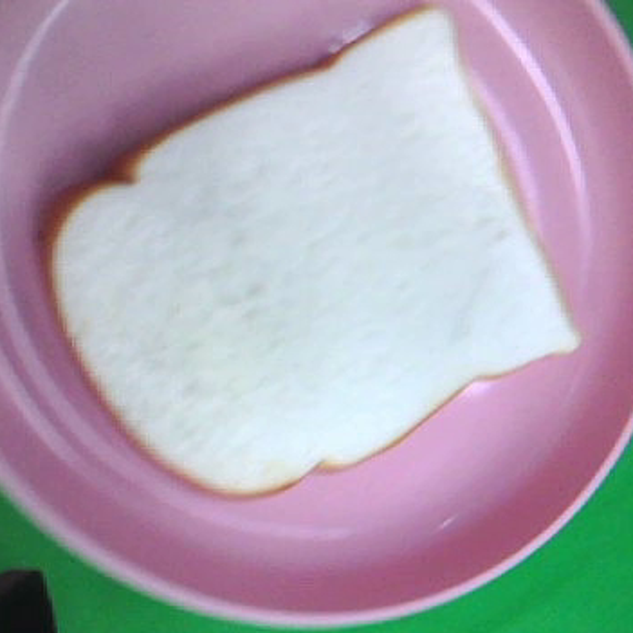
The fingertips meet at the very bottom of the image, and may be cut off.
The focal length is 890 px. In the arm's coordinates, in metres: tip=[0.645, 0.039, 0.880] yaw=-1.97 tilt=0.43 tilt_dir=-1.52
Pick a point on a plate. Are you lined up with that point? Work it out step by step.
Plate: at (20, 98)
Going straight down, the gripper lands at: (225, 434)
Offset right in the picture ≈ -0.044 m
Offset up in the picture ≈ 0.081 m
Picture right, in the arm's axes = (cos(yaw), sin(yaw)) = (cos(-1.97), sin(-1.97)) = (-0.389, -0.921)
Picture up, in the arm's axes = (-sin(yaw), cos(yaw)) = (0.921, -0.389)
Move = offset right * picture right + offset up * picture up = -0.044 * (-0.389, -0.921) + 0.081 * (0.921, -0.389) = (0.092, 0.009) m
Target = tip + move = (0.645, 0.039) + (0.092, 0.009) = (0.737, 0.048) m
Distance to move = sqrt(0.092^2 + 0.009^2) = 0.092 m
Lined up (within 0.02 m)? 0.092 >= 0.02, so no
